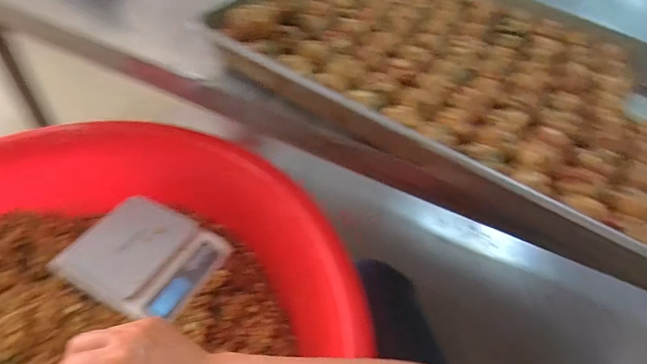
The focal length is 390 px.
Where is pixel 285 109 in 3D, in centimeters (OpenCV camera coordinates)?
(-4.3, -8.1, 43.6)

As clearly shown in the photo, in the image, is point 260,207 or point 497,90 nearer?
point 497,90

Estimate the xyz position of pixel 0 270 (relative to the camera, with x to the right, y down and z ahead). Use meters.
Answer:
(-0.412, 0.113, 0.499)

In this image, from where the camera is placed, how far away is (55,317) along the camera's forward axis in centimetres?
47.6

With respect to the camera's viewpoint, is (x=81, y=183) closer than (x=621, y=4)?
Yes

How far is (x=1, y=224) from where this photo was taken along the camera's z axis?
0.54 metres

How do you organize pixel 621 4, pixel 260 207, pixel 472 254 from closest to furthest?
pixel 260 207 < pixel 621 4 < pixel 472 254

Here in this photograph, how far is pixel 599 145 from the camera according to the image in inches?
15.81

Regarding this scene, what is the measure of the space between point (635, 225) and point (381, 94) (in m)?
0.25

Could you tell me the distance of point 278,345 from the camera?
1.726ft

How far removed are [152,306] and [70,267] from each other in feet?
0.45

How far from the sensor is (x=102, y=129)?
57.2cm

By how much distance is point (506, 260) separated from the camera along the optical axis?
105.3cm

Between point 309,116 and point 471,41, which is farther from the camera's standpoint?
point 471,41

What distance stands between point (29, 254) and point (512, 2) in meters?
0.76

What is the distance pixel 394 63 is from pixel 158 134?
1.162ft

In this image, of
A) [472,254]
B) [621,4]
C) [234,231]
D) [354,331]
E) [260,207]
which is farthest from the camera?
[472,254]

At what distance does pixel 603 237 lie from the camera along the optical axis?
0.30m

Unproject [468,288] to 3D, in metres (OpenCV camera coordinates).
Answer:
(0.425, 0.311, 1.143)

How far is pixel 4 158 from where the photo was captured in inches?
21.47

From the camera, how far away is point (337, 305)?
0.44 metres

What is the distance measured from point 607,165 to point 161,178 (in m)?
0.59

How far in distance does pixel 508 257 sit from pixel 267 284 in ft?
2.42
